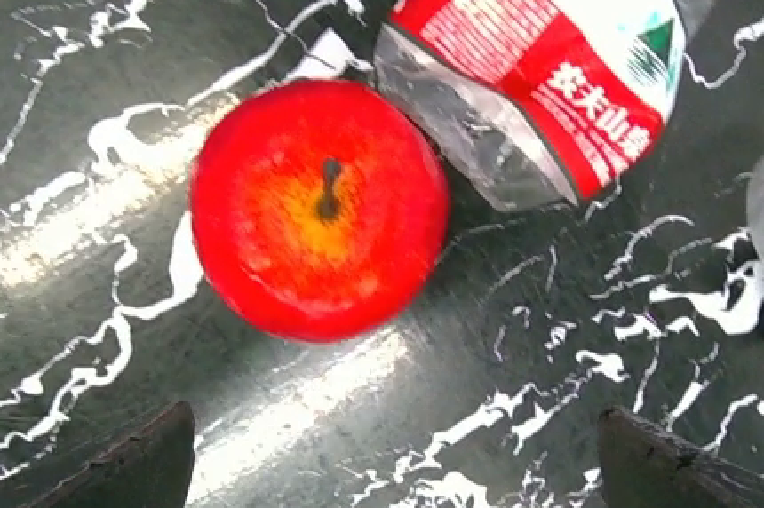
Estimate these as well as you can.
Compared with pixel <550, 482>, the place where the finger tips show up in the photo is higher.
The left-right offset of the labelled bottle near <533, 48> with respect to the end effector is 4.2cm right.
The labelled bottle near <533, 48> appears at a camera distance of 21.3cm.
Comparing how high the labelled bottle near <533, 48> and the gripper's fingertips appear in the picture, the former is higher.
